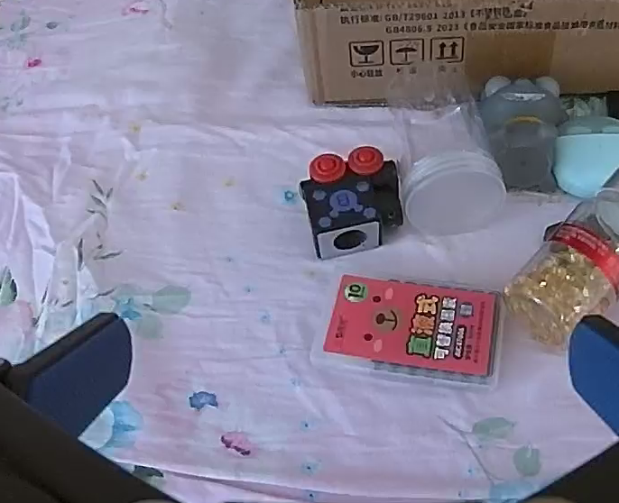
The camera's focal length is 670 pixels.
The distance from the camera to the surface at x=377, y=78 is 40.0 cm.
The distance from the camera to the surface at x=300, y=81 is 43.9 cm.
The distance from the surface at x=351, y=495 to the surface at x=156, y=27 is 37.1 cm.
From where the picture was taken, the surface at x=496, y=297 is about 32.3 cm away.
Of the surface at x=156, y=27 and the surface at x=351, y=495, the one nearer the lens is the surface at x=351, y=495.
